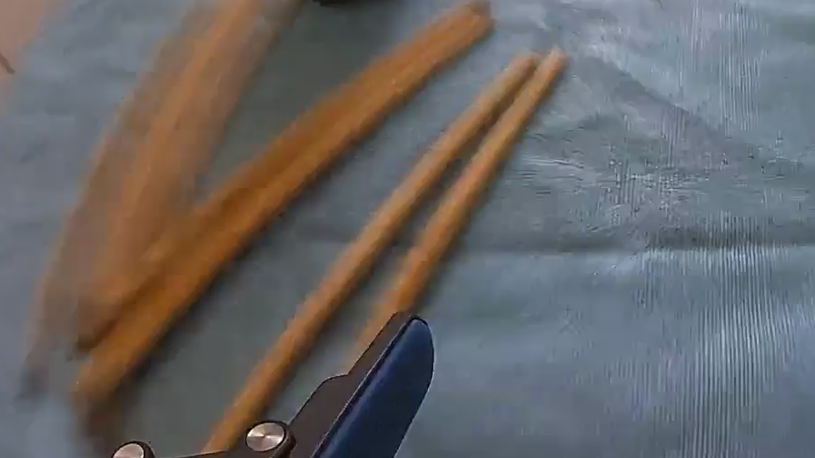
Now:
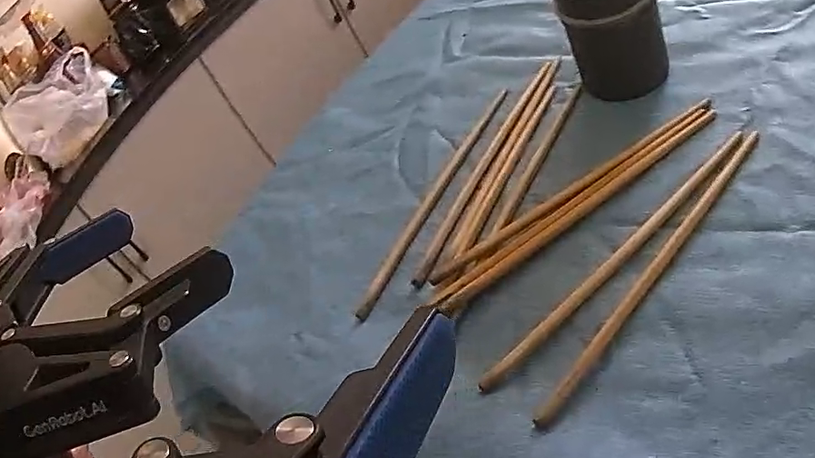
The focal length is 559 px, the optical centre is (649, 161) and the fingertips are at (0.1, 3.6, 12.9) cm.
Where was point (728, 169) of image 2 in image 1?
[510, 124]
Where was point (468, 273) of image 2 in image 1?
[122, 333]
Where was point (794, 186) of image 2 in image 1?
[633, 158]
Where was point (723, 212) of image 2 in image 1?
[499, 213]
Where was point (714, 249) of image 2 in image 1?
[484, 295]
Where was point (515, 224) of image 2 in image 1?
[171, 239]
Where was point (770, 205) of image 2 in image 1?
[589, 198]
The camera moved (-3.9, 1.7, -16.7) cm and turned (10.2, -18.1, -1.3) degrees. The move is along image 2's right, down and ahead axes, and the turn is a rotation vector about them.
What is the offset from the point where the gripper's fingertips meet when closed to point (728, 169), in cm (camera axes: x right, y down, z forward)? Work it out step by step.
Match in image 1: (510, 124)
Lens distortion: small
Corrected for the turn = (510, 124) rotated by (-10.2, 18.1, 1.3) degrees = (689, 223)
Disparity in y = 223 - 169 = 54 px
Pixels from centre = 223 - 161 = 62 px
Depth = (focal length × move down - pixels from centre × move ahead) / disparity = (559 × 1.7 - 62 × (-16.7)) / 54 = (950.3 - (-1035.4)) / 54 = 1985.7 / 54 = 36.8 cm
Right of the camera = (x - centre x) × depth / focal length = (728 - 649) × 36.8 / 559 = 5.2 cm
Down from the camera = (y - centre y) × depth / focal length = (169 - 161) × 36.8 / 559 = 0.5 cm
From the fingertips = (right, down, depth) - fingertips = (5.2, 0.5, 36.8) - (0.1, 3.6, 12.9) = (5.1, -3.1, 23.9) cm
Between the fingers? no
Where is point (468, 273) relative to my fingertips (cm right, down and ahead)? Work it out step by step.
Match in image 1: (122, 333)
Lens distortion: too large to triangulate
Depth by eye ≈ 33.1 cm
Right of the camera ≈ -11.3 cm
Down from the camera ≈ 7.0 cm
From the fingertips = (right, down, depth) - fingertips = (-11.3, 7.0, 33.1) - (0.1, 3.6, 12.9) = (-11.4, 3.4, 20.2) cm
Between the fingers? no
